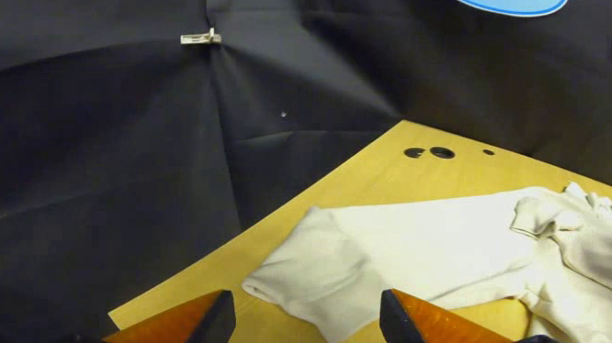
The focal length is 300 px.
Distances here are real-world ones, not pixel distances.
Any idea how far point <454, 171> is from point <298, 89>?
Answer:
41.3 cm
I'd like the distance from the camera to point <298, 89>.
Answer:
68.2 cm
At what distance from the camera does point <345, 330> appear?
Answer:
22.4 cm
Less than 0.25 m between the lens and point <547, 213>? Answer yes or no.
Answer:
No
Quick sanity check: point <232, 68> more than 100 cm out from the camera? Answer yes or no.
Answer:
No
